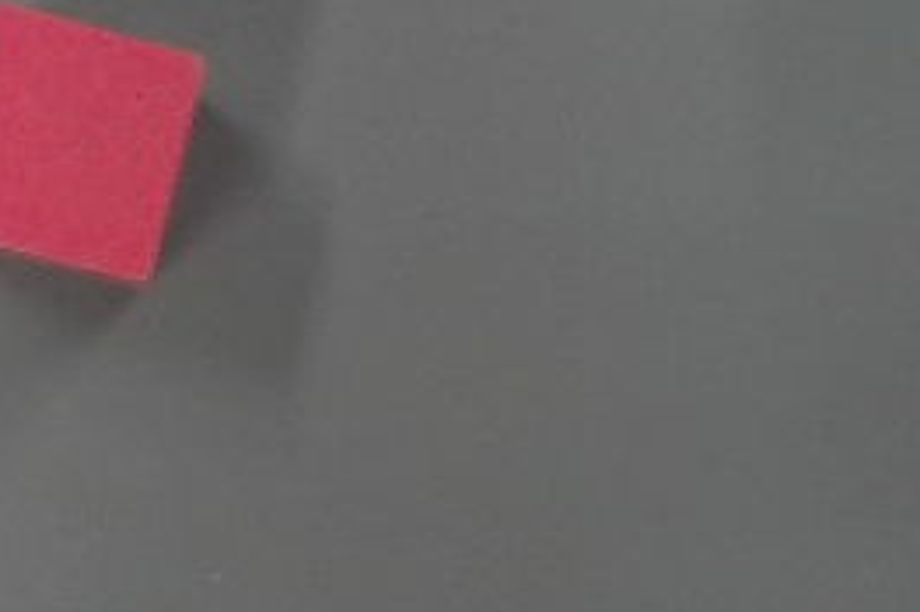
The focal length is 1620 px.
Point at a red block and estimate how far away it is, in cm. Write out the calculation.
Location: (75, 113)
Endpoints: (34, 258), (94, 24)
Size in the image = √((94 - 34)² + (258 - 24)²) = 242 px
Real size ≈ 5.2 cm
Distance = focal length × real size / size in the image = 1620 × 5.2 / 242 = 34.8 cm
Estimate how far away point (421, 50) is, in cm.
41.1
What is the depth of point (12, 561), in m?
0.388
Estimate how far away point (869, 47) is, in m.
0.425
